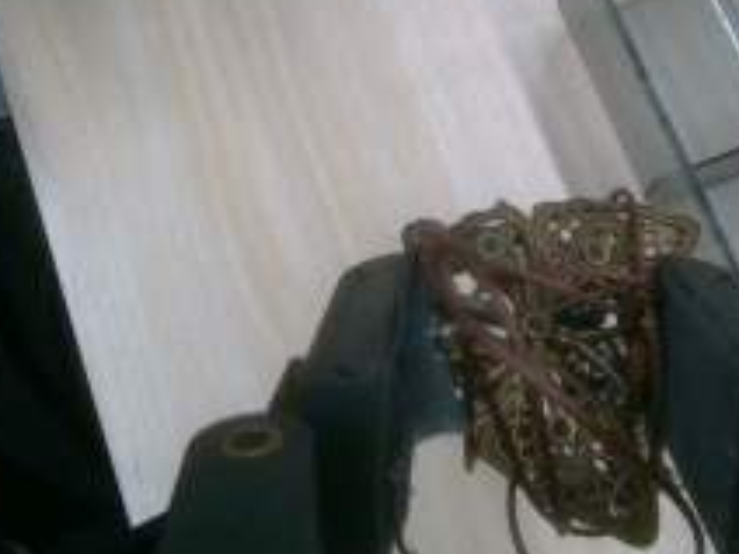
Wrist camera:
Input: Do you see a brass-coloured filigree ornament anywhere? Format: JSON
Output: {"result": true}
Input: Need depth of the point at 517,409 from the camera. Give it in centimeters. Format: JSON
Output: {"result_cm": 9.7}
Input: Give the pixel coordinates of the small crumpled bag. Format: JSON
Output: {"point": null}
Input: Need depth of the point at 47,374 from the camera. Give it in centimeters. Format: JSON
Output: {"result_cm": 31.1}
